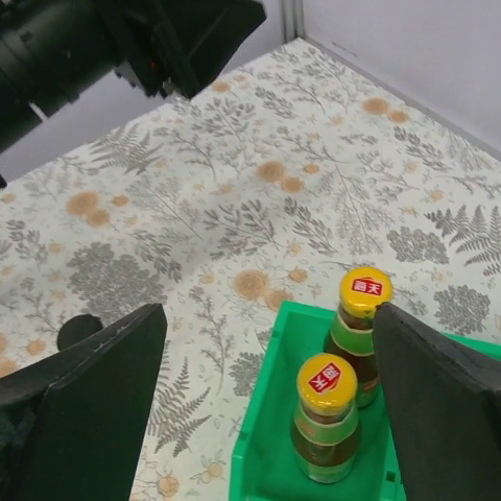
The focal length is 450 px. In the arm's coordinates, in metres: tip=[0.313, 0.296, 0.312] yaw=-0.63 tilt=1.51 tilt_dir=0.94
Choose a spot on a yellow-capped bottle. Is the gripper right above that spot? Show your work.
Yellow-capped bottle: pixel (325, 432)
Where the gripper would land: (301, 462)
Gap right in the image: about 0.018 m
Gap up in the image: about 0.004 m
Image right, in the arm's axes = (cos(yaw), sin(yaw)) = (cos(-0.63), sin(-0.63)) = (0.808, -0.589)
Image up, in the arm's axes = (-sin(yaw), cos(yaw)) = (0.589, 0.808)
Move = gap right * image right + gap up * image up = 0.018 * (0.808, -0.589) + 0.004 * (0.589, 0.808) = (0.017, -0.007) m
Goal = tip + move = (0.313, 0.296) + (0.017, -0.007) = (0.330, 0.289) m
Length of the move = sqrt(0.017^2 + (-0.007)^2) = 0.018 m
Lined up (within 0.02 m)? 0.018 < 0.02, so yes
